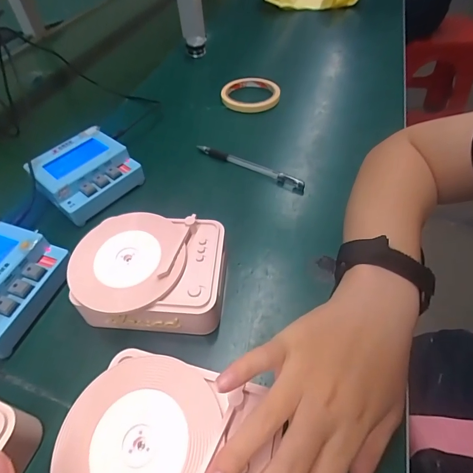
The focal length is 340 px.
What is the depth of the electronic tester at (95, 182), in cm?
41.5
